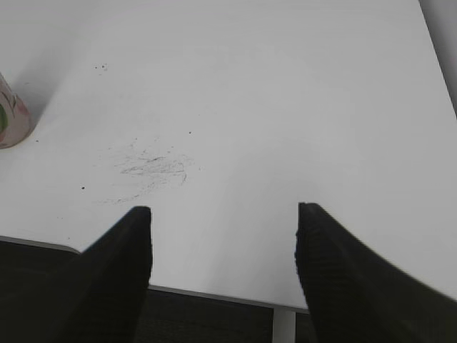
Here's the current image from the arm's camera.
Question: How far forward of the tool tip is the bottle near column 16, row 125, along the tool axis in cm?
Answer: 28.9

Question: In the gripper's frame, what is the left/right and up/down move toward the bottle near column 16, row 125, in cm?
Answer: 23.4 left and 5.9 down

